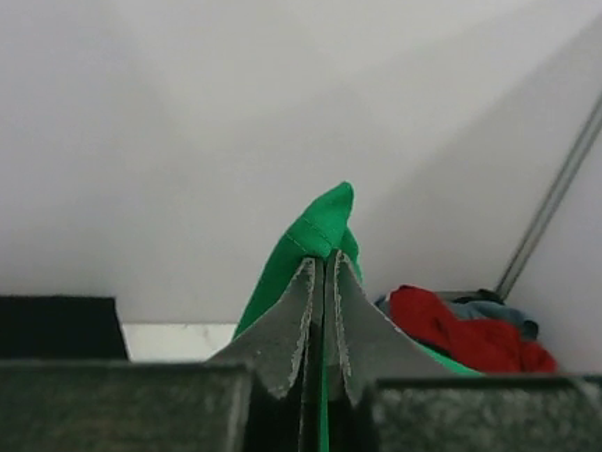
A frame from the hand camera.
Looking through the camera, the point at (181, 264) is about 962 millimetres away.
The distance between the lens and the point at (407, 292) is 1056 millimetres.
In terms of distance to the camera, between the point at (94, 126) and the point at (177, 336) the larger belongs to the point at (177, 336).
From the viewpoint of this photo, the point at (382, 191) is 1010 millimetres away.
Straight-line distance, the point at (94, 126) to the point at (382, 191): 506 millimetres.
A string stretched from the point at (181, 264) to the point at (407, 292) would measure 427 millimetres.
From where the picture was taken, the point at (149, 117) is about 800 millimetres away.
